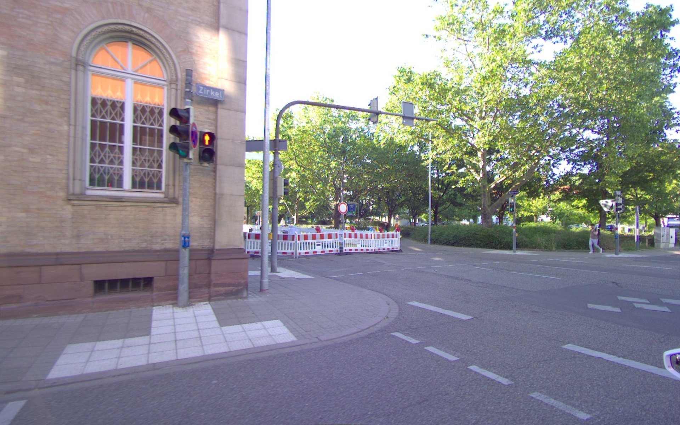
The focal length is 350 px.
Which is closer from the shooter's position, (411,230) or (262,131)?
(262,131)

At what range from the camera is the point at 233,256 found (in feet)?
21.5

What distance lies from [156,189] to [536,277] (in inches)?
374

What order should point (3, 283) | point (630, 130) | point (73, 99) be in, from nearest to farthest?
point (3, 283) < point (73, 99) < point (630, 130)

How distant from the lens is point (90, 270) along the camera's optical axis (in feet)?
18.0

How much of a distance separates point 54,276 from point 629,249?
26.5 metres

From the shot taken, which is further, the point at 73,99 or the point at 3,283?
the point at 73,99

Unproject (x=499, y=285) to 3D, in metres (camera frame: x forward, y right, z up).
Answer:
(8.39, 3.77, -1.62)

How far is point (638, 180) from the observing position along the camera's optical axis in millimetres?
26939

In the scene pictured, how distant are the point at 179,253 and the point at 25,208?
2.19 metres

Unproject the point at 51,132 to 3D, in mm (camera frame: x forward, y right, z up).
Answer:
(5321, -4443, 1212)

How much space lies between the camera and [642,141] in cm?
2548

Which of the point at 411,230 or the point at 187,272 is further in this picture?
the point at 411,230

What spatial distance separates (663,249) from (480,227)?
10.4 m

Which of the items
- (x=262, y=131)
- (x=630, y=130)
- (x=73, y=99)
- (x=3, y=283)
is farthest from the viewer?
(x=630, y=130)

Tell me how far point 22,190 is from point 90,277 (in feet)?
5.02

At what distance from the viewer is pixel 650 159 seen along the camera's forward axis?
82.6 feet

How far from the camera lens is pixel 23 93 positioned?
5.15 m

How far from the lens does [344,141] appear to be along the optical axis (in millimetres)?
33371

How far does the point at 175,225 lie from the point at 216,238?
2.44 feet

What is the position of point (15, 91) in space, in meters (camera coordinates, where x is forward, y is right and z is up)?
(5.09, -4.78, 1.73)

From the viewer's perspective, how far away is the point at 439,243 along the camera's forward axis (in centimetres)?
2491

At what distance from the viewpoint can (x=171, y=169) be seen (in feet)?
20.4
